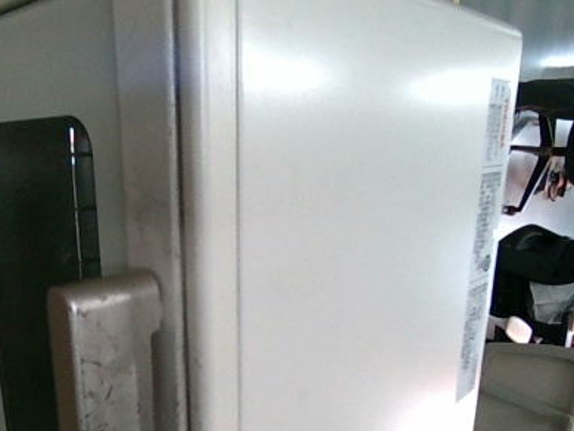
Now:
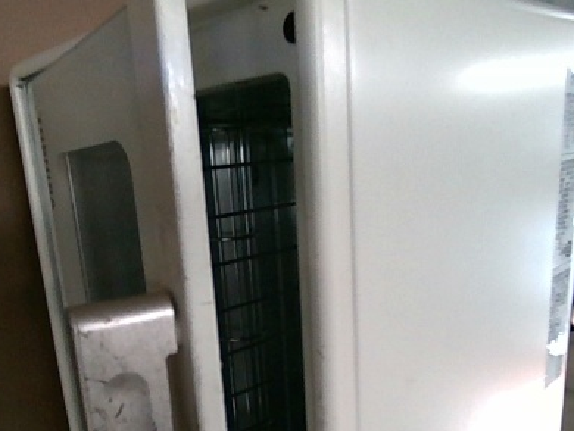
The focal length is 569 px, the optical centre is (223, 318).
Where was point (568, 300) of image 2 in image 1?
[485, 314]
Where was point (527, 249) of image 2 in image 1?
[442, 261]
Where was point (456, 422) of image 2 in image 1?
out of view
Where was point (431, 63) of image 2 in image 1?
[339, 57]
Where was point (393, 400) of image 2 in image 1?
[283, 413]
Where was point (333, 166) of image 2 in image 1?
[216, 158]
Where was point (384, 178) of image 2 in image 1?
[279, 176]
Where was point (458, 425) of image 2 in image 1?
out of view
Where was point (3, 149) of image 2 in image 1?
out of view
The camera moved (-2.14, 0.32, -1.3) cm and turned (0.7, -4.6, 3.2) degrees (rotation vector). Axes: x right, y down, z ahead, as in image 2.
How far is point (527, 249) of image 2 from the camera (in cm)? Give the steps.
In image 1: (442, 261)
Lens distortion: small
Corrected for the turn = (442, 261) rotated by (-0.7, 4.6, -3.2) degrees = (492, 252)
Disparity in x = 492 − 527 = -35 px
Pixels from centre = 492 − 223 = 269 px
Depth = (focal length × move right − pixels from centre × move ahead) ÷ disparity = (569 × (-2.14) − 269 × (-1.3)) ÷ (-35) = (-1217.66 − (-349.7)) ÷ (-35) = -867.96 ÷ (-35) = 24.8 cm
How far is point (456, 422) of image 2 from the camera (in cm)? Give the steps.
In image 1: out of view, so can't triangulate
Depth ≈ 21.7 cm
